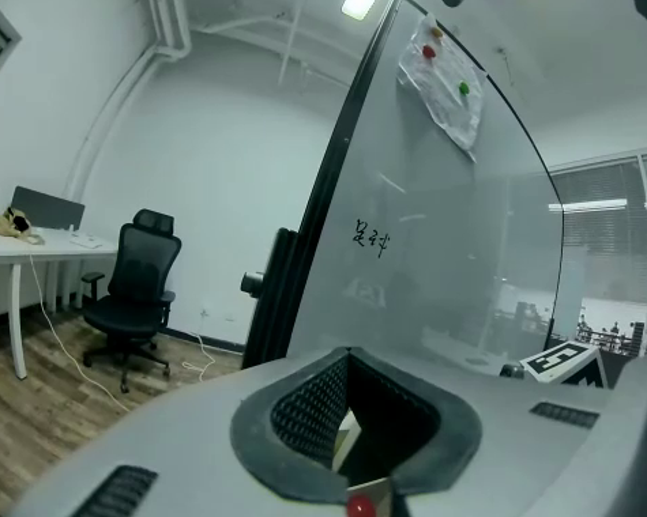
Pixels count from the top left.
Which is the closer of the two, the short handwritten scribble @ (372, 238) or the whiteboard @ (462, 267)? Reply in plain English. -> The closer one is the short handwritten scribble.
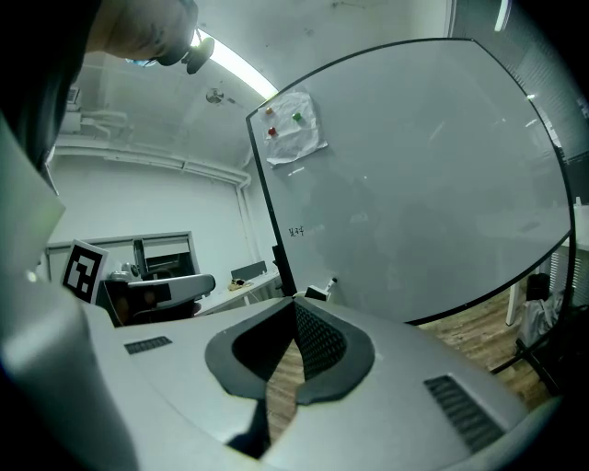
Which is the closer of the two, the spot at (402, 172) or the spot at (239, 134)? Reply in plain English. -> The closer one is the spot at (402, 172).
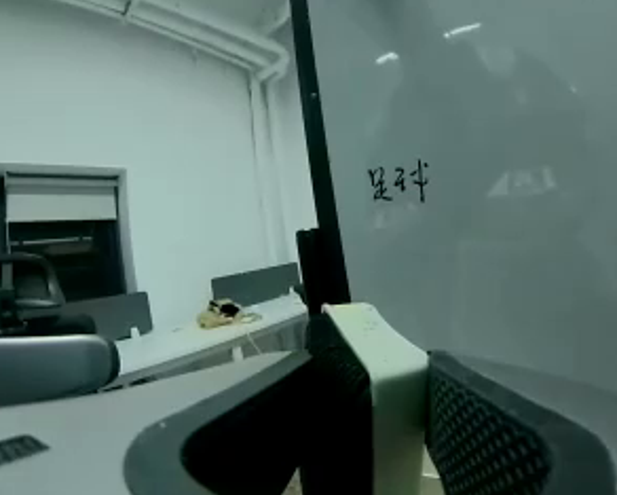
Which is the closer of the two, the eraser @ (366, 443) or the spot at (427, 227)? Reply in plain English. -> The closer one is the eraser @ (366, 443).
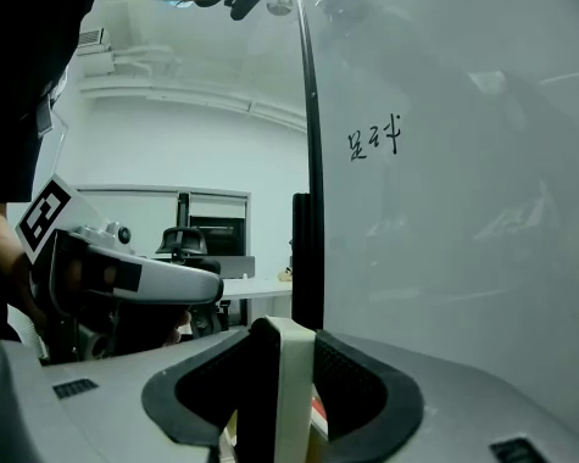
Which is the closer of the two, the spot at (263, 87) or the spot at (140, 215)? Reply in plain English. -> The closer one is the spot at (140, 215).
